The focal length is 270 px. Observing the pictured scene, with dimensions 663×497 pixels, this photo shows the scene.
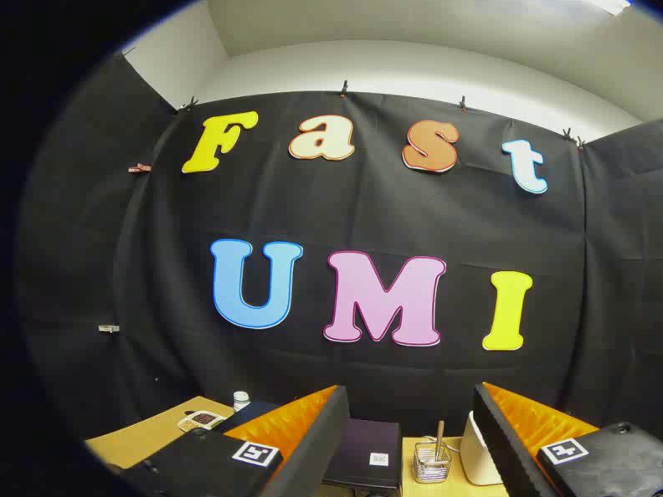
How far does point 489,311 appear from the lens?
2.443 feet

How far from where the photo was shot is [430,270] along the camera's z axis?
0.803 meters

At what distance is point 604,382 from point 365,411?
0.886 metres

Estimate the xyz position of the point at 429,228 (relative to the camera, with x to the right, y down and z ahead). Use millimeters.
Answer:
(308, -76, 836)

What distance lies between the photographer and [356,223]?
2.864 ft

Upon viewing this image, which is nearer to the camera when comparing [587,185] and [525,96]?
[587,185]

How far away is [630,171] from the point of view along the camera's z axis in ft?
1.746

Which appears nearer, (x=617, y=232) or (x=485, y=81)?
(x=617, y=232)

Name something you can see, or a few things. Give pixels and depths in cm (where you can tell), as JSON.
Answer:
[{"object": "wire basket", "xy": [432, 463]}, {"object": "white container", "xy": [475, 461], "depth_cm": 33.7}, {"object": "toaster oven", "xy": [366, 479]}]

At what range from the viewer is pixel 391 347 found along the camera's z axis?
77.1 centimetres

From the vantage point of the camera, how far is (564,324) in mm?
682

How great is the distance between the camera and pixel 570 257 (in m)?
0.731

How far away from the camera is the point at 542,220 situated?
2.560ft

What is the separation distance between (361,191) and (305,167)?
229mm

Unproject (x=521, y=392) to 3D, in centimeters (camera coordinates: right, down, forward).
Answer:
(62.3, 58.5, 65.5)

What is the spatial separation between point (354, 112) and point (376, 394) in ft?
3.859

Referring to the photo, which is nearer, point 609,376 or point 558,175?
point 609,376

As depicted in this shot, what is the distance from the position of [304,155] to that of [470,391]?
1108 mm
